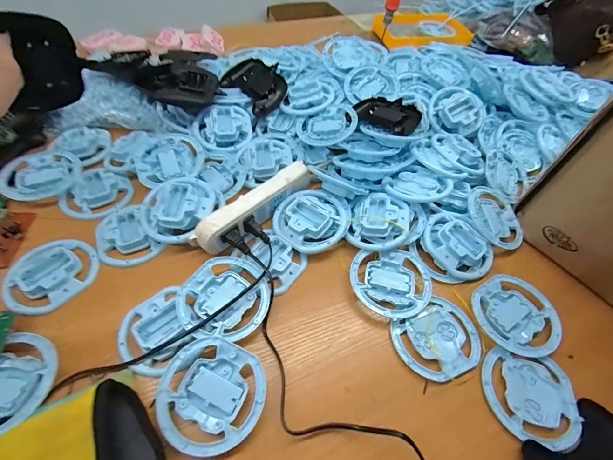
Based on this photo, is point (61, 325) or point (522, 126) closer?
point (61, 325)

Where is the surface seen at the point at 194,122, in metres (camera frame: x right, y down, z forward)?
(-0.199, -0.190, 0.548)

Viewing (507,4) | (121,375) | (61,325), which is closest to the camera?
(121,375)

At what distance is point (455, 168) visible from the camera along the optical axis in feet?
1.652

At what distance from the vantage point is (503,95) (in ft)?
2.067

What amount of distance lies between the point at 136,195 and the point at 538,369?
0.595 meters

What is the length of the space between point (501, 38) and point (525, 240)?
658mm

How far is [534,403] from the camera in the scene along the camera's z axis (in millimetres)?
345

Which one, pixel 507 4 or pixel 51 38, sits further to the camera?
pixel 507 4

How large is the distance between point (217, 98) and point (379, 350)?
496 millimetres

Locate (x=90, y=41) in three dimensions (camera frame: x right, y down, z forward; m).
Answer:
(-0.492, -0.429, 0.703)

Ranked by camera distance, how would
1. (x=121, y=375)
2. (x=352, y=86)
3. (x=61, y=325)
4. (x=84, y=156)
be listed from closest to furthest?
1. (x=121, y=375)
2. (x=61, y=325)
3. (x=84, y=156)
4. (x=352, y=86)

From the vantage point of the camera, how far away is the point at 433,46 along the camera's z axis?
28.95 inches

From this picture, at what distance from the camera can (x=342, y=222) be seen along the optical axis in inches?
17.35

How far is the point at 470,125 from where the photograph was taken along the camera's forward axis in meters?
0.574

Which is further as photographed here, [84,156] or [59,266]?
[84,156]

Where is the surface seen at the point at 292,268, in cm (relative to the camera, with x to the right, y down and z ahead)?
(-1.9, 5.3, 42.0)

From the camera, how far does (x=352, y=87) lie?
0.609 meters

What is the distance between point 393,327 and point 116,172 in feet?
1.550

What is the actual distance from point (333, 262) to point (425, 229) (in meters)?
0.144

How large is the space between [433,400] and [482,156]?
40.0 cm

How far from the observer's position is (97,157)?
51.2 cm

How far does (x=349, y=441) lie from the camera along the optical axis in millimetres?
315
